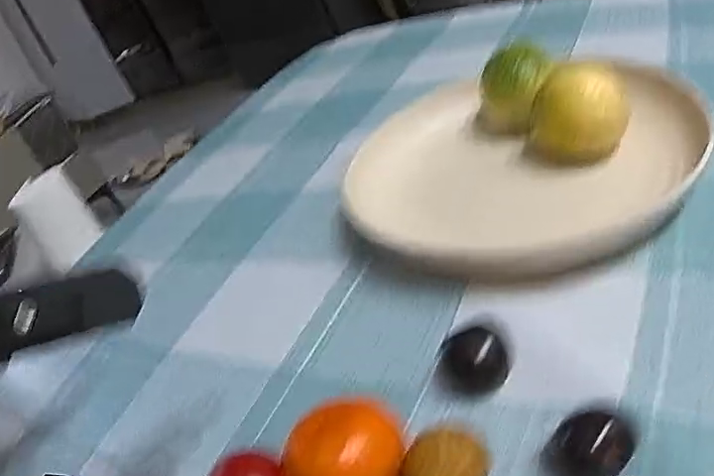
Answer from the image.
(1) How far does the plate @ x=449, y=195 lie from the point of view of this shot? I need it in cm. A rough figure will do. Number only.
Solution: 32
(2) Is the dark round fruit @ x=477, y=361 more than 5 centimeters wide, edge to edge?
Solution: no
